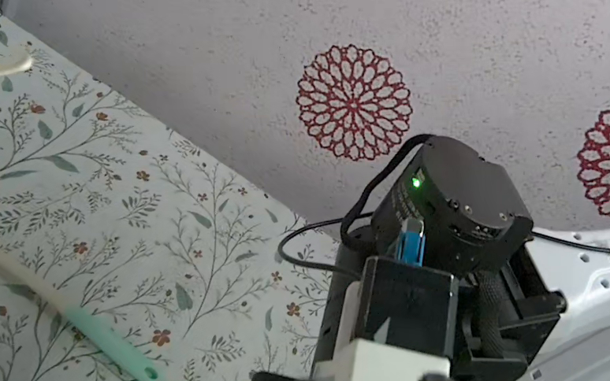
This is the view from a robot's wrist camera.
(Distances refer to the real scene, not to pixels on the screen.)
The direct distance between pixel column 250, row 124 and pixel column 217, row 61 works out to 10.1 cm.
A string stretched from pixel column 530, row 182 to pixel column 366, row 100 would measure 25.6 cm.
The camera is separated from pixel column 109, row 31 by 80.7 cm.
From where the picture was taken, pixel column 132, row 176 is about 70.6 cm away.
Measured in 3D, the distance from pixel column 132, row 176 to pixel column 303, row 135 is 23.6 cm.
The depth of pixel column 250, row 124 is 81.7 cm.
